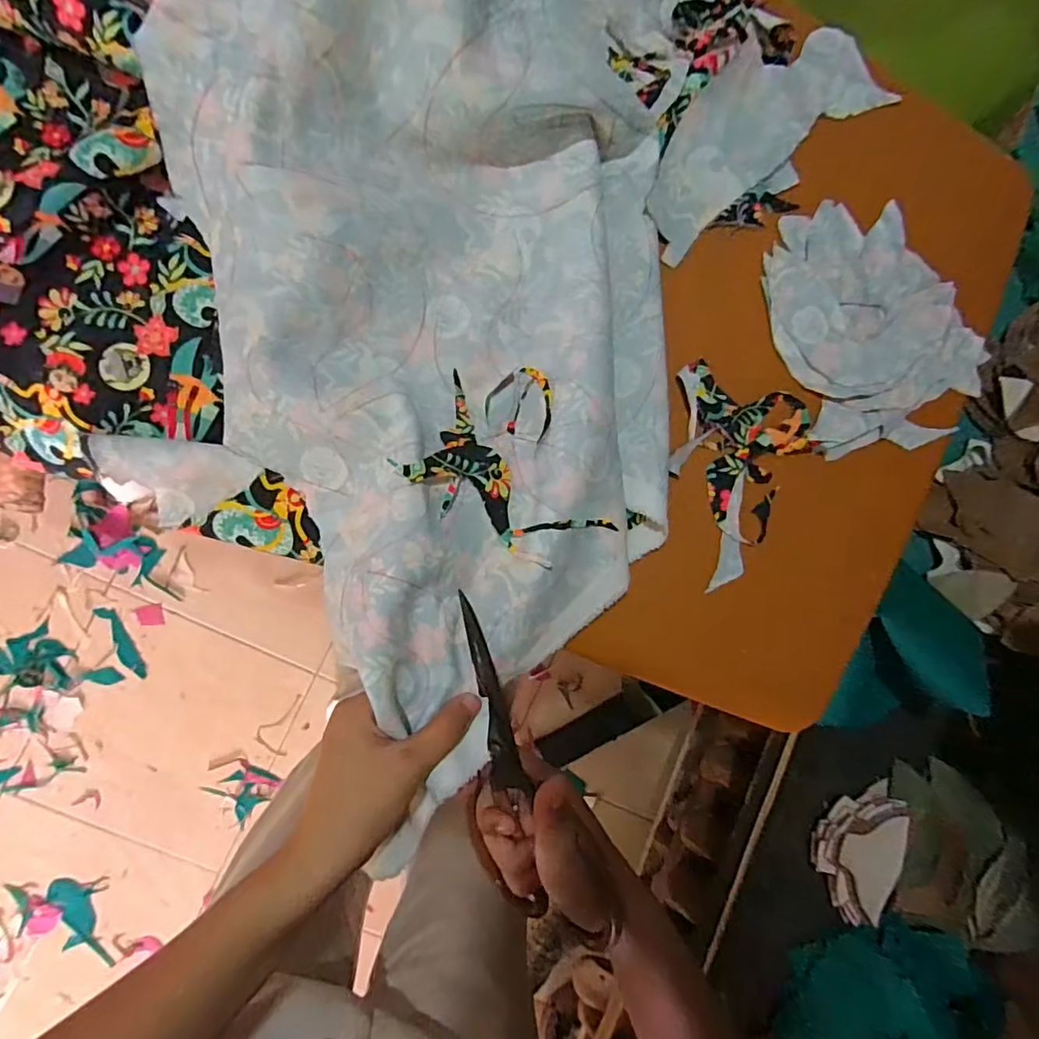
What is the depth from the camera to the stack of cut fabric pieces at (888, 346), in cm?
38.9
